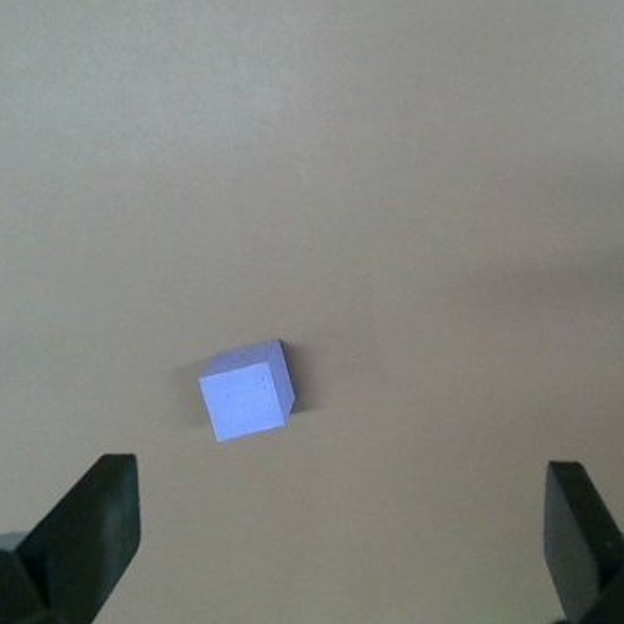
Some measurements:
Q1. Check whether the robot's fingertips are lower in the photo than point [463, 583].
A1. no

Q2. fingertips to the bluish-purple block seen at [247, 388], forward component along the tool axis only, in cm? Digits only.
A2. 41.4

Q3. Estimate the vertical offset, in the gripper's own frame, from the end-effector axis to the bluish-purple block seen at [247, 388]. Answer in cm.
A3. down: 10.5

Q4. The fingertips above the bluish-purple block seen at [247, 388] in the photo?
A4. no

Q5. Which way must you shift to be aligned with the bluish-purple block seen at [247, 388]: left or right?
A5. left

